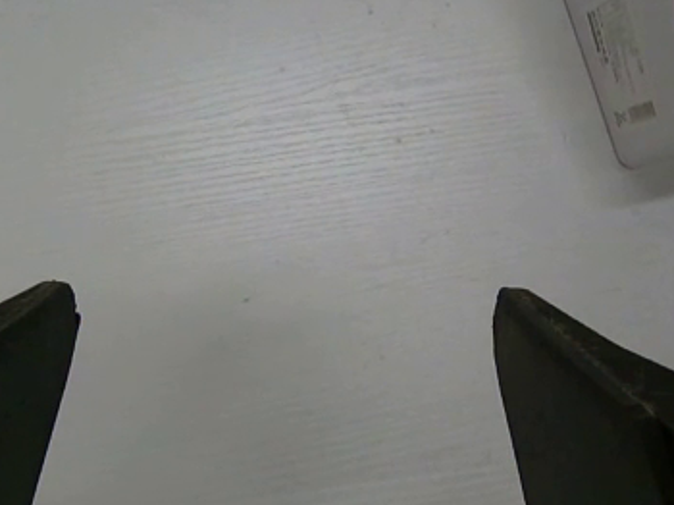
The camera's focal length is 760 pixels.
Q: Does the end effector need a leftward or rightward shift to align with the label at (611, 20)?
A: right
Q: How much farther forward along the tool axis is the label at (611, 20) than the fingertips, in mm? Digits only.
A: 230
